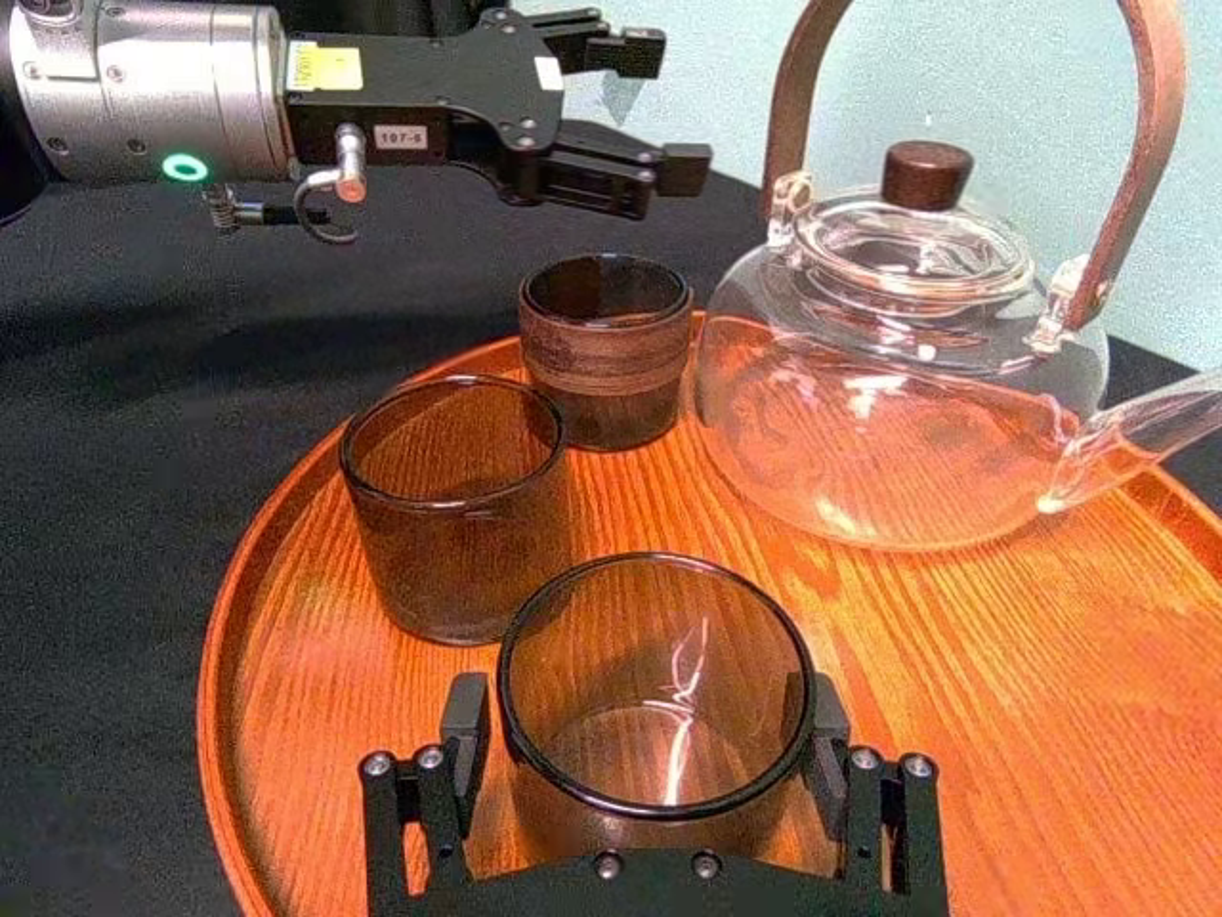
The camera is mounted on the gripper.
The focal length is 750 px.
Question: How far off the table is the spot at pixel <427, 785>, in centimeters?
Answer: 7

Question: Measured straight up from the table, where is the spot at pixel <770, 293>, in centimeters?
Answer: 8

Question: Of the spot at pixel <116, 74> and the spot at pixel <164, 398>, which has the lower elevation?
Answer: spot at pixel <164, 398>

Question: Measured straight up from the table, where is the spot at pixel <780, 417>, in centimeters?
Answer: 5

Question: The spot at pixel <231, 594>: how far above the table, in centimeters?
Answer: 2

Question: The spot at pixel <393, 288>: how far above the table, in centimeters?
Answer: 0

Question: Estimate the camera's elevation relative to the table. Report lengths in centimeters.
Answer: 19

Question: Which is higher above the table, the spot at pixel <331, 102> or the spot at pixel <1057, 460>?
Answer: spot at pixel <331, 102>

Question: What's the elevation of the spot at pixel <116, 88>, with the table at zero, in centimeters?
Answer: 14

